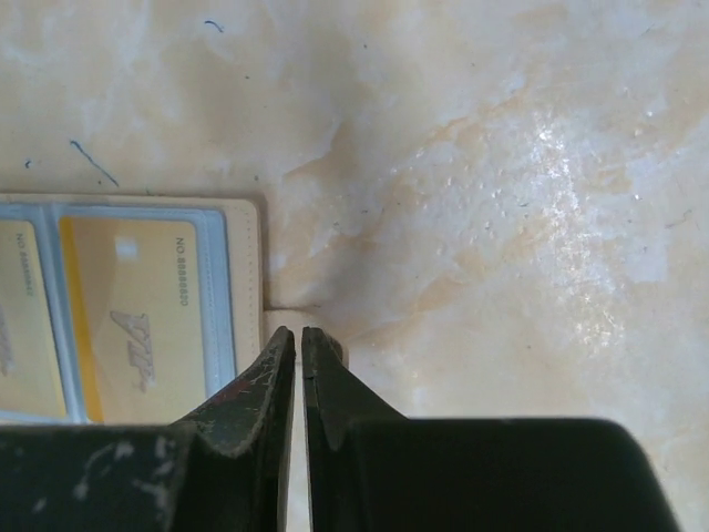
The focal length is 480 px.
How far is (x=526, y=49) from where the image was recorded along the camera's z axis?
0.140 metres

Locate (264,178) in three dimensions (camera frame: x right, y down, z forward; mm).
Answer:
(-31, -29, 160)

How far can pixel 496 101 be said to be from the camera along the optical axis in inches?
5.69

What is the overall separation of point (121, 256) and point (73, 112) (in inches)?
2.14

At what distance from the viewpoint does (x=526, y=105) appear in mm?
144

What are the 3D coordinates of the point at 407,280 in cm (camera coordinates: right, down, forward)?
(1.7, 0.5, 16.3)

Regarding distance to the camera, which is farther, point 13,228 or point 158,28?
point 13,228

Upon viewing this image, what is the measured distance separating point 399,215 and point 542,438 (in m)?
0.126

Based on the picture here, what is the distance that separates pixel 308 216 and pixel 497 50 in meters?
0.075

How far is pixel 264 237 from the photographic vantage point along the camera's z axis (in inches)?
6.52

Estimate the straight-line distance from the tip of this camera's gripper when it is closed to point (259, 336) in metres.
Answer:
0.029

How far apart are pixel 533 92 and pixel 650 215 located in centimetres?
5.0

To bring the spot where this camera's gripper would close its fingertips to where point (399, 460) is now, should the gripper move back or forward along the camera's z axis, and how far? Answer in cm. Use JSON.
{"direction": "back", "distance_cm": 11.5}

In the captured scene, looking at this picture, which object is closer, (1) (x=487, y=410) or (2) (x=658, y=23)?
(2) (x=658, y=23)

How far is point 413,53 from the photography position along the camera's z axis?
144mm

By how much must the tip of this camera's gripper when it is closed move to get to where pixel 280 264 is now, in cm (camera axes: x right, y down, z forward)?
(-0.9, -2.2, 2.0)

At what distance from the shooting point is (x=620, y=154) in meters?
0.144

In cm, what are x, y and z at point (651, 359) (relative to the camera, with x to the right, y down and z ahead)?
(9.3, 3.0, 15.8)

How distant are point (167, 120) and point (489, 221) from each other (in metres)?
0.112

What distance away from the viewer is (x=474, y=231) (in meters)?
0.155

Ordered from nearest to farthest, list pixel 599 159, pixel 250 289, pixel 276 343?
pixel 276 343, pixel 599 159, pixel 250 289

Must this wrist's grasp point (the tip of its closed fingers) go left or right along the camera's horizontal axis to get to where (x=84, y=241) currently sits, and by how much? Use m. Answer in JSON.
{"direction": "left", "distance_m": 0.083}

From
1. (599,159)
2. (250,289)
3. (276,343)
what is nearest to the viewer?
(276,343)

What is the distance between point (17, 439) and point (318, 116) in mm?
136

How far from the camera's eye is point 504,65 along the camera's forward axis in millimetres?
142

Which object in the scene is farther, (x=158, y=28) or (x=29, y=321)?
(x=29, y=321)

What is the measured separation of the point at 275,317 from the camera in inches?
6.71
